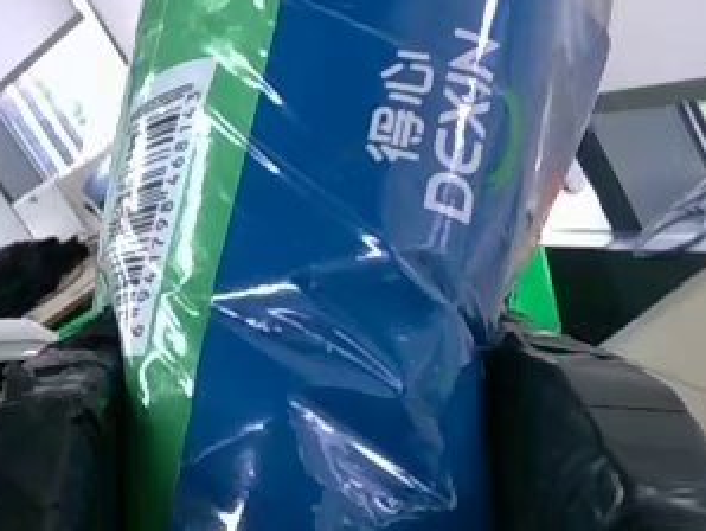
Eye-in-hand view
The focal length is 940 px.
Point (593, 389) appears at a camera distance of 8 cm.
Point (361, 228) appears at a camera distance of 8 cm.
The estimated depth of point (475, 110) from the camera is 8 cm.
